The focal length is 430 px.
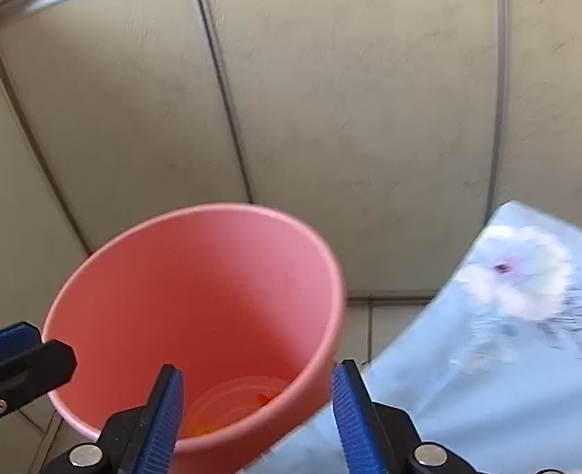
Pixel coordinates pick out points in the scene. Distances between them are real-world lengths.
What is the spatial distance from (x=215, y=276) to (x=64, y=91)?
45.8 cm

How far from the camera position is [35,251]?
0.687 metres

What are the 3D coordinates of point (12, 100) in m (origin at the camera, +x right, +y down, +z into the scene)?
(-0.480, -0.248, 0.616)

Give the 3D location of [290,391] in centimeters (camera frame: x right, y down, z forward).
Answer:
(0.0, 8.3, 22.2)

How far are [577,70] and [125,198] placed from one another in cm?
77.4

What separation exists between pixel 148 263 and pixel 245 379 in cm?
19.4

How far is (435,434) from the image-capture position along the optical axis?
199 mm

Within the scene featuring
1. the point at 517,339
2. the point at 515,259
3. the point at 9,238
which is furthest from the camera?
the point at 9,238

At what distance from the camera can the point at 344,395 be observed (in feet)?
0.351

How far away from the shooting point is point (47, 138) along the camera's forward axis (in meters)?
0.673

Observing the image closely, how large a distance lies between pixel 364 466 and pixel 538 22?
598mm

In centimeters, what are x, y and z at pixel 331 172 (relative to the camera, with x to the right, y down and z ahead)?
(6.3, -10.0, 66.1)

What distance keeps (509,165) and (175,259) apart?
513 millimetres

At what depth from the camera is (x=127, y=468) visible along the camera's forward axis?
70 mm

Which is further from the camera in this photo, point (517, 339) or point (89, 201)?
point (89, 201)

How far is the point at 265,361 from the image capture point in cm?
46.2

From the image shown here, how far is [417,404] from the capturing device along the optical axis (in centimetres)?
21.3

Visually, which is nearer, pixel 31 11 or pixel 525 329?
pixel 525 329

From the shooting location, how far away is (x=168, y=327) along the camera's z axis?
0.403 metres

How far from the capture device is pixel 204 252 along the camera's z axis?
1.270 feet

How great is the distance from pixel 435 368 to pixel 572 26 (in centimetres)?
52.4

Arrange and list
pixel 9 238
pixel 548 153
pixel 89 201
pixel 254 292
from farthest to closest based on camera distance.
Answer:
1. pixel 89 201
2. pixel 9 238
3. pixel 548 153
4. pixel 254 292

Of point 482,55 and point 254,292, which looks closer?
point 254,292
